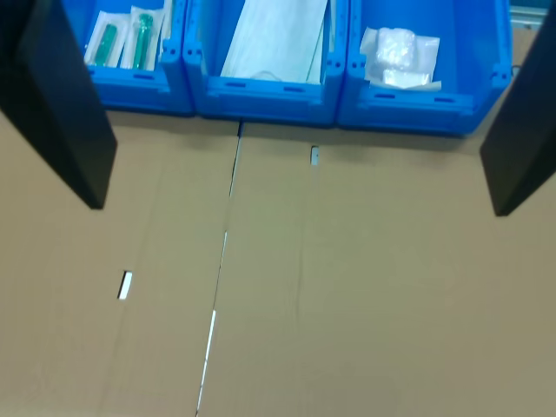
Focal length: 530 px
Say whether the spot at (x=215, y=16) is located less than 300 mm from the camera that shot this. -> no
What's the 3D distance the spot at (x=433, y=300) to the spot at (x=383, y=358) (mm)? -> ~73 mm
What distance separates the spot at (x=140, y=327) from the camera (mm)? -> ~454 mm
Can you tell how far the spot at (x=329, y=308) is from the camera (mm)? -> ~471 mm
